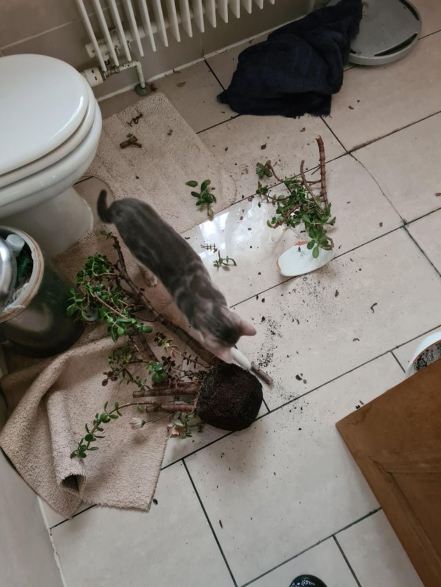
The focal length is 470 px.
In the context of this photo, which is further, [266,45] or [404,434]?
[266,45]

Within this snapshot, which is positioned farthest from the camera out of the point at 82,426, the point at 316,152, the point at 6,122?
the point at 316,152

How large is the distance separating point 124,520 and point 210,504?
246mm

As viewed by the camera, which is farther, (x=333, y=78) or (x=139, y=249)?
(x=333, y=78)

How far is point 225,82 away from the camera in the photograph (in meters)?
1.89

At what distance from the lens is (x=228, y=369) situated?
1.32m

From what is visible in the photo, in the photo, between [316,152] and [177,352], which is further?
[316,152]

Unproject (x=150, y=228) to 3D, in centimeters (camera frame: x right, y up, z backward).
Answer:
(-18, 17, -123)

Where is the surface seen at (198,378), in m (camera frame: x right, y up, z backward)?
(-0.07, -0.25, -1.39)

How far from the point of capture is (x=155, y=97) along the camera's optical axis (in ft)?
6.13

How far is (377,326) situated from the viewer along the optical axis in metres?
1.49

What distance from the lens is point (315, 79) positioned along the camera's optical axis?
1752 mm

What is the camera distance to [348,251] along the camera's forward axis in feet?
5.24

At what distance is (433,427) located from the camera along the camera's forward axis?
872mm

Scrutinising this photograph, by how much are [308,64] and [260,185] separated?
1.67 feet

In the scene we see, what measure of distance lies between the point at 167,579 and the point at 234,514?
244 millimetres

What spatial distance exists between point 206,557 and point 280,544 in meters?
0.21

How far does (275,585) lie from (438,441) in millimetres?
683

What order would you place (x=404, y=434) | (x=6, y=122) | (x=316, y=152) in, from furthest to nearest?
(x=316, y=152), (x=6, y=122), (x=404, y=434)

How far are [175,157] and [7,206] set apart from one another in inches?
28.8

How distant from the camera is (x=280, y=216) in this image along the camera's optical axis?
1.64 m

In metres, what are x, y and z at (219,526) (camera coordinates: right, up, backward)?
(0.00, -0.65, -1.30)

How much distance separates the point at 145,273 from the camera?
5.06 feet
